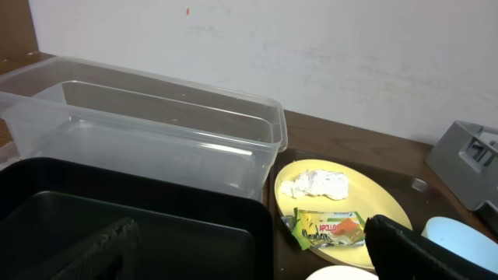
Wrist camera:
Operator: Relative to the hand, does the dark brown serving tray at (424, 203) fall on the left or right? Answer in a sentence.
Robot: For the dark brown serving tray at (424, 203), it's right.
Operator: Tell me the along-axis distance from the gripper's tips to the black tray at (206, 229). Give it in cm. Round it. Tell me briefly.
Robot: Something like 14 centimetres.
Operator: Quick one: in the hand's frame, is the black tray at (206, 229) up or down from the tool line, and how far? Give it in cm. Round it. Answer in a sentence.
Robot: The up/down offset of the black tray at (206, 229) from the tool axis, in the tool frame, is 14 centimetres down.
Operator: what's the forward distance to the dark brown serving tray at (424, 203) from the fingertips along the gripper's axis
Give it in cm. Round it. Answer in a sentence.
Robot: I'd say 25 centimetres.
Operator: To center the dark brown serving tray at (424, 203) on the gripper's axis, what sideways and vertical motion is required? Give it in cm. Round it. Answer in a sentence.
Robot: To center the dark brown serving tray at (424, 203) on the tool axis, the gripper moves 28 centimetres to the right and 20 centimetres down.
